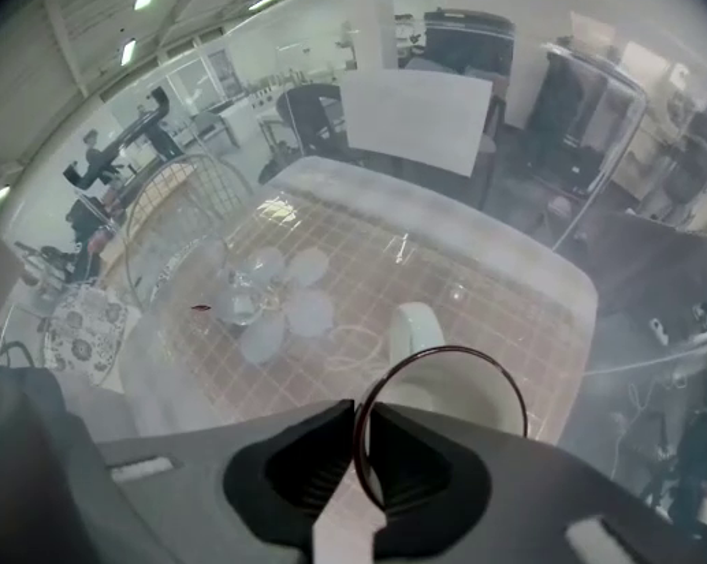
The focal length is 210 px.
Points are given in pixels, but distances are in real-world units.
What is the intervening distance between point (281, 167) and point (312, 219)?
0.606 ft

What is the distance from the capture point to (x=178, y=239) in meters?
0.332

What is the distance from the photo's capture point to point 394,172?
1.120 feet

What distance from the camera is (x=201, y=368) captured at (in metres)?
0.240

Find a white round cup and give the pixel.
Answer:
(458, 403)

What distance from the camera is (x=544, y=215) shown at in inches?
7.81

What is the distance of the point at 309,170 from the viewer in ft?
1.370

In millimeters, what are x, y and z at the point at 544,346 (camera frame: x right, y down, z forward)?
(223, 70, 180)

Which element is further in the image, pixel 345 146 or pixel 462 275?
pixel 345 146

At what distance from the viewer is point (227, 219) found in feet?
1.269

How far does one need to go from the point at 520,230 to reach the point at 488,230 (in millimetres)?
46

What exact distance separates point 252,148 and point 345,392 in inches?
16.98

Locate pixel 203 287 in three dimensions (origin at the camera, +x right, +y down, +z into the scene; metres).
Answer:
(-0.255, 0.005, 0.310)

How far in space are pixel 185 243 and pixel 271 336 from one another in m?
0.289

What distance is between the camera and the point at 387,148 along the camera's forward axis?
21.7cm

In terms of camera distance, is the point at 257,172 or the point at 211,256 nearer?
the point at 211,256

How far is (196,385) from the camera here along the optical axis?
0.228 meters

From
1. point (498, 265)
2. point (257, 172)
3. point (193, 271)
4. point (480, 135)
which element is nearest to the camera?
point (480, 135)
